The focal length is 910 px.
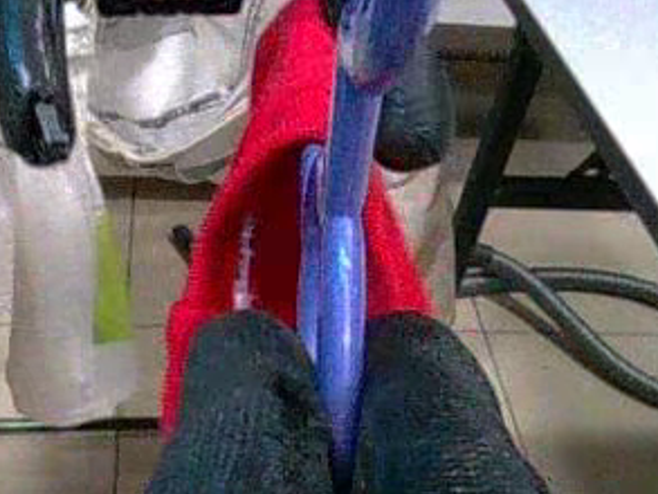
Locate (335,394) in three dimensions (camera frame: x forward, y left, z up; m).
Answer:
(0.082, 0.000, -0.013)

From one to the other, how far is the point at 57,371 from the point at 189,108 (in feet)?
0.880

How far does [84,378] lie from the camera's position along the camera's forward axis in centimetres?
80.4

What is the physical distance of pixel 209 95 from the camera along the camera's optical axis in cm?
83.3

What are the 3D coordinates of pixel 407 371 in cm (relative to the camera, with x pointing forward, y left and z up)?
(7.9, -0.7, -1.1)

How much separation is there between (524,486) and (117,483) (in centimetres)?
114.9

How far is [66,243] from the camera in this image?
0.753 meters

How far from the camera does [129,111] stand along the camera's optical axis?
0.810m

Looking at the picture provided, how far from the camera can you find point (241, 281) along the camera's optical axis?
15.1 cm

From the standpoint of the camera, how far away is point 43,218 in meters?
0.739

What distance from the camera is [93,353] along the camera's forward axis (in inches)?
31.65

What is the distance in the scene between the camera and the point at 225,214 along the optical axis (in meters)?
0.149

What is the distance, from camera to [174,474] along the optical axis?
0.214ft

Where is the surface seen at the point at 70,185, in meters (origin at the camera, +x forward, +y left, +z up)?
(0.731, 0.215, 0.051)
